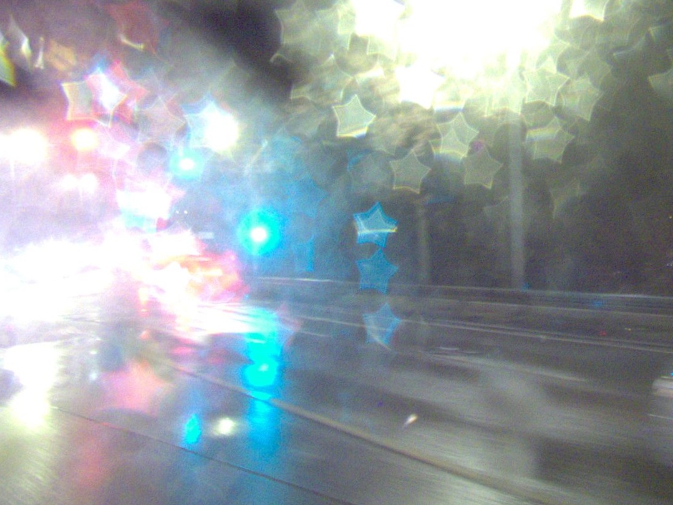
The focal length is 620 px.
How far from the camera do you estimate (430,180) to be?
21641mm

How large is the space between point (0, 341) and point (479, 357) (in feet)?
30.2

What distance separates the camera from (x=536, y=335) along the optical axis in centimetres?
1204

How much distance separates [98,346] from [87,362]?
5.76ft

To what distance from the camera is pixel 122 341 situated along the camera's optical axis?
12733mm

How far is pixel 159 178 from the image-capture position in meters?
26.5

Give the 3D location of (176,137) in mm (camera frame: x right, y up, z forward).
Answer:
(-6506, 4588, 26462)

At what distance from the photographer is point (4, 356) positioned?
11269mm

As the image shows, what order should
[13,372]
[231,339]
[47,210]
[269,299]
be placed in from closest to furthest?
[13,372]
[231,339]
[47,210]
[269,299]

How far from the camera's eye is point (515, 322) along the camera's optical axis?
42.3ft

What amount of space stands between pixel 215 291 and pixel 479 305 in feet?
45.2

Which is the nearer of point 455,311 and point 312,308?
point 455,311

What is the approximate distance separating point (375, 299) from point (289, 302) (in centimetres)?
489

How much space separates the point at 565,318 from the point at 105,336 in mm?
9693

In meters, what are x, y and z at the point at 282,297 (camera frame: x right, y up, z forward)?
(-1.92, -1.59, 23.15)

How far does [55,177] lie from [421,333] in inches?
318

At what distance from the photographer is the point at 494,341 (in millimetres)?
11241

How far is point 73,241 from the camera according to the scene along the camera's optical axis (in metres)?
13.6

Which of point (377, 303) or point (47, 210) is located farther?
point (377, 303)

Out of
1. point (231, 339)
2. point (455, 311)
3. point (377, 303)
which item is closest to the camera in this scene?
point (231, 339)

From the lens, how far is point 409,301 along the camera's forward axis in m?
17.2

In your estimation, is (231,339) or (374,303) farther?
(374,303)

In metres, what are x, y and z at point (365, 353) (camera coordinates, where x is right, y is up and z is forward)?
(0.48, -1.56, 9.91)
